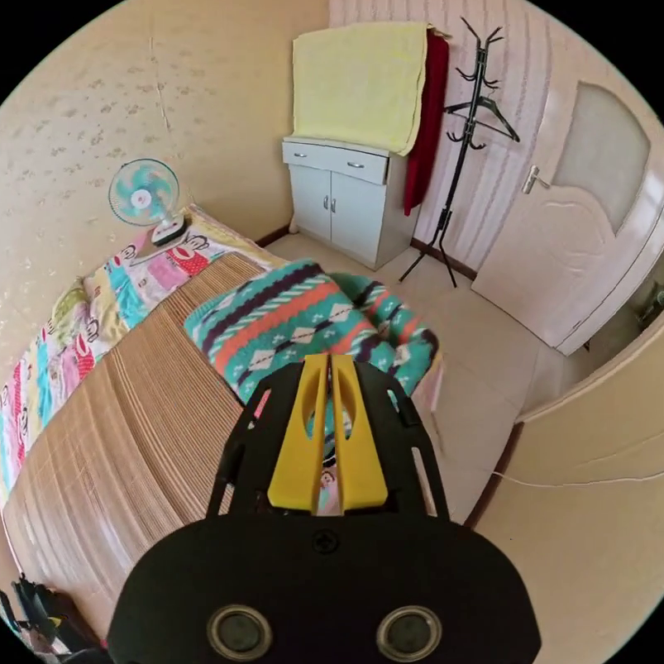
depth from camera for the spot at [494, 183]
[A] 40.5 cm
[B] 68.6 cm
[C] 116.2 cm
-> [C] 116.2 cm
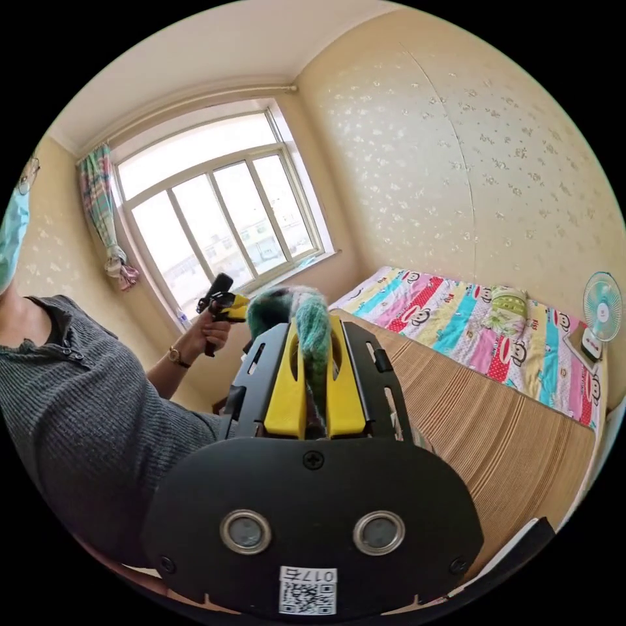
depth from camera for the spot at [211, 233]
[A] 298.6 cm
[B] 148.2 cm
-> [B] 148.2 cm
